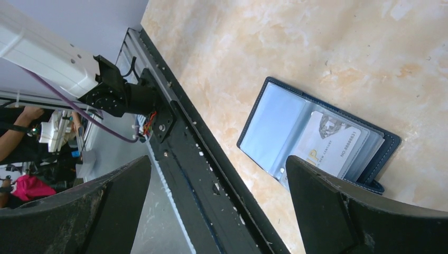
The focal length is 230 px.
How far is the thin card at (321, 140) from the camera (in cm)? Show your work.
Physical size ≈ 5.1 cm
Endpoints: (303, 131), (349, 153)
Size in pixels = sqrt((349 - 303)^2 + (153 - 131)^2) = 51 px
Distance = focal length * physical size / size in pixels = 230 * 5.1 / 51 = 23.0 cm
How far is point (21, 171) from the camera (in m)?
2.562
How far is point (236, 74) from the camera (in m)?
0.337
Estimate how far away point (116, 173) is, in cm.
10.6
